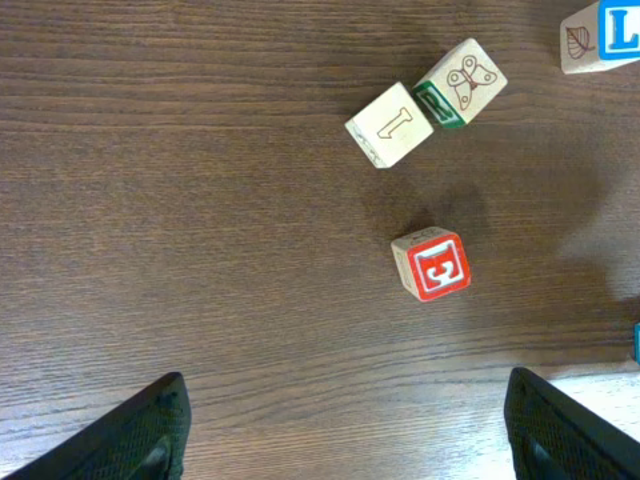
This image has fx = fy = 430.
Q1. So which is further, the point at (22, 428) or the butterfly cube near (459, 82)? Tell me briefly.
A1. The farther one is the point at (22, 428).

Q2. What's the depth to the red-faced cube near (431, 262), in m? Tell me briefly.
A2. About 0.222 metres.

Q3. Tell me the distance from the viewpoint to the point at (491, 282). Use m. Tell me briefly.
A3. 0.260 metres or so.

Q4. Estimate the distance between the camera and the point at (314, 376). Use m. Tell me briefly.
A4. 0.258 metres from the camera.

